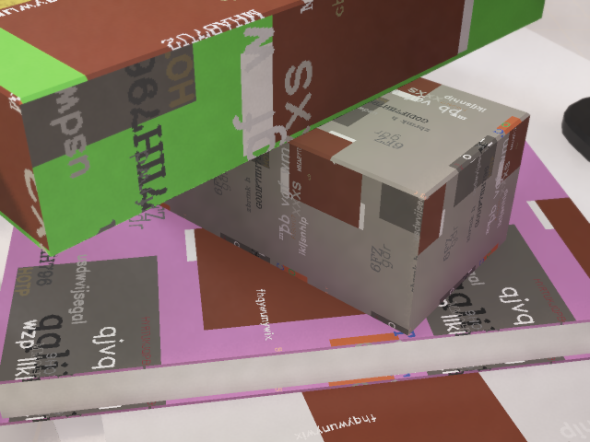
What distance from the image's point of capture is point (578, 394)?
0.225 metres

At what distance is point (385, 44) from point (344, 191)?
0.149ft

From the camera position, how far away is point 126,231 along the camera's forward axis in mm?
258

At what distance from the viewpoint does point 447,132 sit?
0.219 metres

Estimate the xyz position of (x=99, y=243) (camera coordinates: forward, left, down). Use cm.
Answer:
(25.2, 6.0, 0.7)

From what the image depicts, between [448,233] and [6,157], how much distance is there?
110 millimetres

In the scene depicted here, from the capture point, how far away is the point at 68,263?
244mm

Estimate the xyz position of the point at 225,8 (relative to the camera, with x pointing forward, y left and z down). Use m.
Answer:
(0.190, 0.016, -0.049)

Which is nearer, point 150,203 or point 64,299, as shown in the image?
point 150,203

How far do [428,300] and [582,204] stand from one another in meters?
0.127

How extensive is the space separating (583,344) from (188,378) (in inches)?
4.39

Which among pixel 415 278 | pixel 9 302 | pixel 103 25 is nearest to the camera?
pixel 103 25

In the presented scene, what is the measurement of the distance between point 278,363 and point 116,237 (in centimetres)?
7.0

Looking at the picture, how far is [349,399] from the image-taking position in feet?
0.732

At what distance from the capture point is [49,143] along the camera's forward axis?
0.525 ft

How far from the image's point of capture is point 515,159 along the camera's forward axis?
234mm

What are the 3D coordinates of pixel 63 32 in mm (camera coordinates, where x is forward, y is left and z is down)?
(177, 50, -41)

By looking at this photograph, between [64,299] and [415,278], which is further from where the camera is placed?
[64,299]

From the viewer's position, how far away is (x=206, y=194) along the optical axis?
24.9 cm

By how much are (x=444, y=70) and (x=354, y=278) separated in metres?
0.224

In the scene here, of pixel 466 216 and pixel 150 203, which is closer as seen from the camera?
pixel 150 203

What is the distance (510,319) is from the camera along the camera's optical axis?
226 millimetres

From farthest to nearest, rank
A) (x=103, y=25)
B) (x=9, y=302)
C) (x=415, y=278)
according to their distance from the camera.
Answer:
(x=9, y=302) > (x=415, y=278) > (x=103, y=25)
